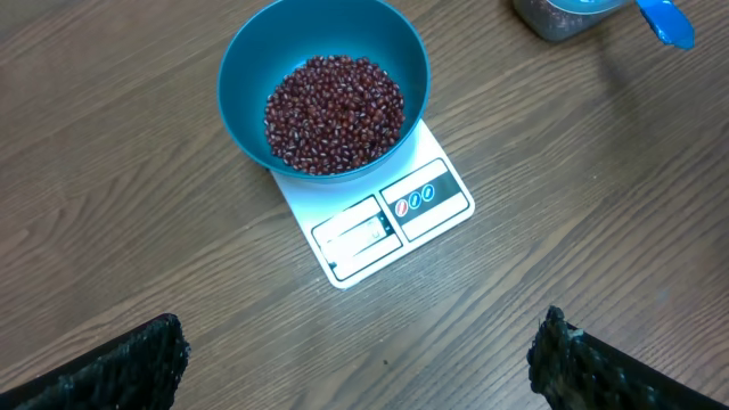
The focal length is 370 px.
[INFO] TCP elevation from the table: 25.1 centimetres
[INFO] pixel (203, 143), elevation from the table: 0.0 centimetres
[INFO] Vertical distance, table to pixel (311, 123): 5.6 centimetres
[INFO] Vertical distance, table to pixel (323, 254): 1.7 centimetres
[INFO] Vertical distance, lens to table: 35.1 centimetres
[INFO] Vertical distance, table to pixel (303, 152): 5.3 centimetres
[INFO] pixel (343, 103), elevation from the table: 5.9 centimetres
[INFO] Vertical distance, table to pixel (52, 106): 0.0 centimetres
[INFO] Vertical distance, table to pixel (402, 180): 2.1 centimetres
